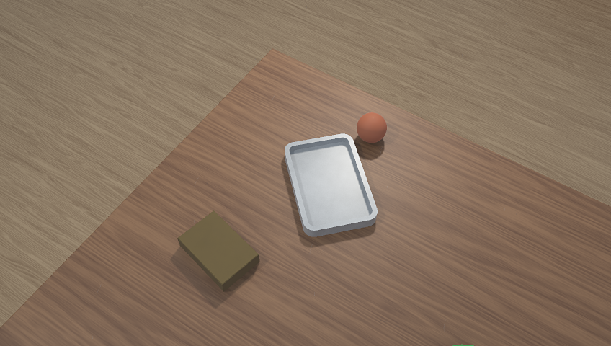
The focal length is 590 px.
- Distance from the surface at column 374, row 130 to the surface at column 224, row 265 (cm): 25.8
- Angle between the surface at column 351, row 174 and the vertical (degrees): 90
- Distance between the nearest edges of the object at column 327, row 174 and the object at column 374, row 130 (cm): 1.0
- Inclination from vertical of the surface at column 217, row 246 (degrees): 90
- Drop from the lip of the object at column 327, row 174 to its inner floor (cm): 0.9
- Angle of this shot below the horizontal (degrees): 55
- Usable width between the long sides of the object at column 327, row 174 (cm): 7.9
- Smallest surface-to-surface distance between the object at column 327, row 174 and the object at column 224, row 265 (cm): 6.5
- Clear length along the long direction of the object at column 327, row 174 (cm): 12.2
